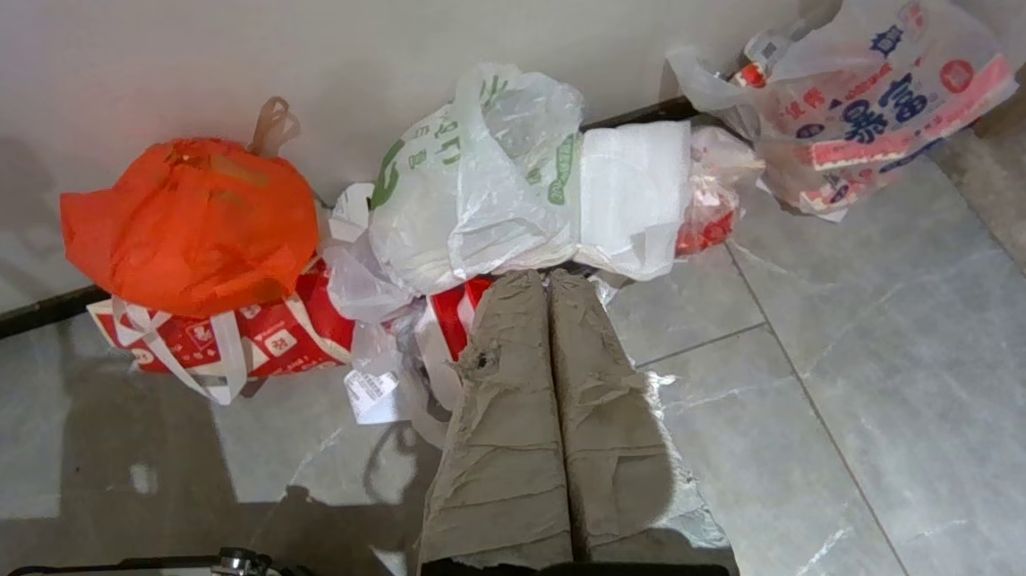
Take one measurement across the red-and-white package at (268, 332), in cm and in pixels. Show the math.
Real size ≈ 24.7 cm
Endpoints: (133, 357), (345, 318)
Apparent size = √((345 − 133)² + (357 − 318)²) = 216 px
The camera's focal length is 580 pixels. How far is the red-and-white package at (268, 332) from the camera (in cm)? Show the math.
Depth = focal length × real size / apparent size = 580 × 24.7 / 216 = 66.3 cm
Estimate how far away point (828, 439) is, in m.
0.74
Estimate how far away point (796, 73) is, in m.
0.72
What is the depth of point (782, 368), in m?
0.78
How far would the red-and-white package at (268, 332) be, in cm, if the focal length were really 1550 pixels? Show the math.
Depth = focal length × real size / apparent size = 1550 × 24.7 / 216 = 177.2 cm
